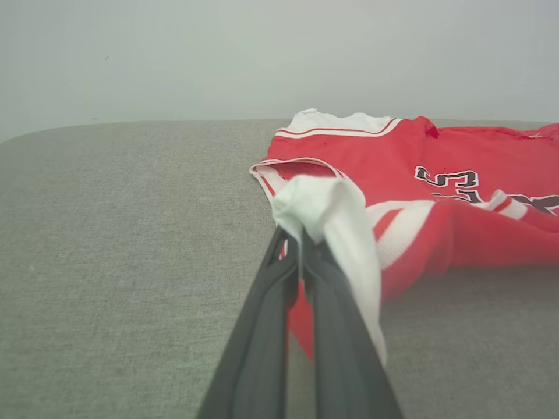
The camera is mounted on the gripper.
the spot at (268, 169) further than 12 cm from cam
Answer in JSON.

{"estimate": true}

What's the depth to the spot at (523, 148)? Measure in cm. Answer in JSON.

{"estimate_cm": 30.7}

Am I right that the spot at (52, 178) is closer to the camera than the spot at (489, 82), or not? Answer in JSON.

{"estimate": true}

Which is the more distant of the spot at (549, 354) and the spot at (26, 228)? Answer in JSON.

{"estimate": "spot at (26, 228)"}

